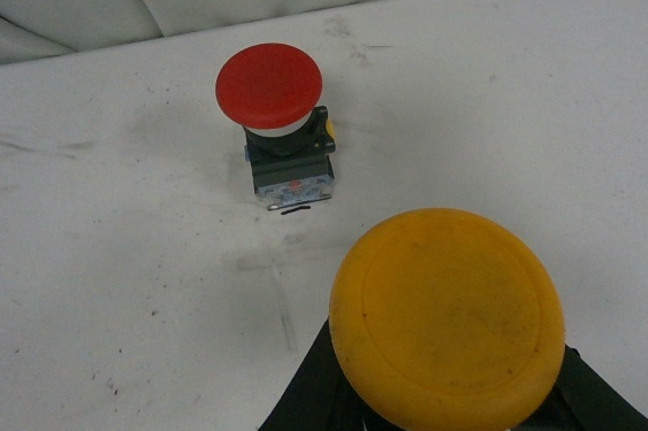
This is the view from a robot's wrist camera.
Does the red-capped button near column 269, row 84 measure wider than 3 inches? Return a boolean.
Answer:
false
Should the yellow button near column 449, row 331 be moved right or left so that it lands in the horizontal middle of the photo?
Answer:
left
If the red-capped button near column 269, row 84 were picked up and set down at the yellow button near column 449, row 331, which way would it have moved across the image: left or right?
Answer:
right
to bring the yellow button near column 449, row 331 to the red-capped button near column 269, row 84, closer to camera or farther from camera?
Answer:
farther
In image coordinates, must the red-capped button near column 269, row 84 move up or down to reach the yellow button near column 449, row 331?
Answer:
down
